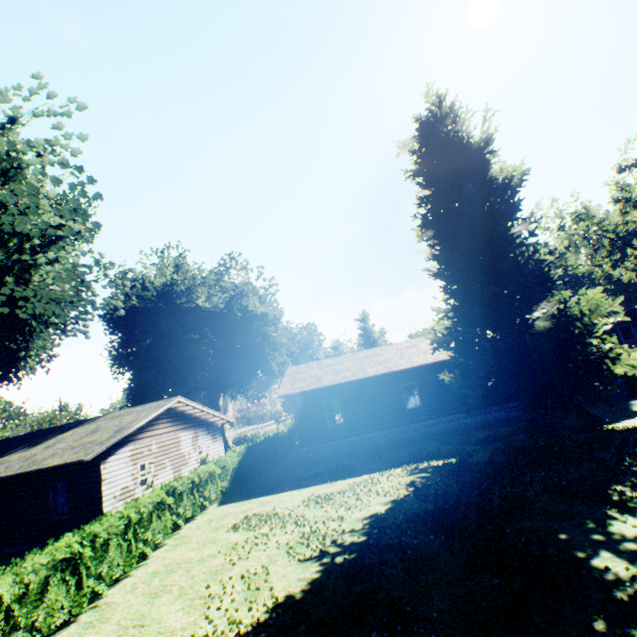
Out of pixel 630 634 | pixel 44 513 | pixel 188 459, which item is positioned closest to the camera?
pixel 630 634

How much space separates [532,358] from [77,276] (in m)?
19.5

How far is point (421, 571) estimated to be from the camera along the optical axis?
6.79 m

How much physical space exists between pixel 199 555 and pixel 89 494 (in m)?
8.24

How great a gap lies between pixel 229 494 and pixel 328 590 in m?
12.0

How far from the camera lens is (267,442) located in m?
24.0

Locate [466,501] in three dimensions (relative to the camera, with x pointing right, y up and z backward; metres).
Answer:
(4.53, -5.60, -9.77)

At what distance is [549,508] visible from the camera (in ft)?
27.0

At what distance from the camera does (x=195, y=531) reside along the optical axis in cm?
1238

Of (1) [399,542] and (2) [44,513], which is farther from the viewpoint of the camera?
(2) [44,513]

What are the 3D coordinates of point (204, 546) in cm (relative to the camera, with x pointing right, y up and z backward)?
(-384, -769, -1072)

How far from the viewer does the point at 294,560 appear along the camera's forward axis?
8.45 meters

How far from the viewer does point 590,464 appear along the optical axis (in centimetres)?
1046

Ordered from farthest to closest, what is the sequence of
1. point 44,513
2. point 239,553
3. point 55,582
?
point 44,513 > point 239,553 > point 55,582

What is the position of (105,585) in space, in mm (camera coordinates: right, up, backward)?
(-5949, -7447, -8875)

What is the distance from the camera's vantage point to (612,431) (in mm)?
13273

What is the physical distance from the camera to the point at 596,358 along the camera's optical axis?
48.1 ft

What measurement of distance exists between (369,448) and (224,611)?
14.0 m

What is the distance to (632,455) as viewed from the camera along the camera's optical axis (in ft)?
34.2

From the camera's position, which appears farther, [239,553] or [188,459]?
[188,459]

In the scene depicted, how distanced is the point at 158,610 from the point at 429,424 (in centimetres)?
1631

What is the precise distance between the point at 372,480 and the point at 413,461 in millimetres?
2832

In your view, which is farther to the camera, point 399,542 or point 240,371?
point 240,371
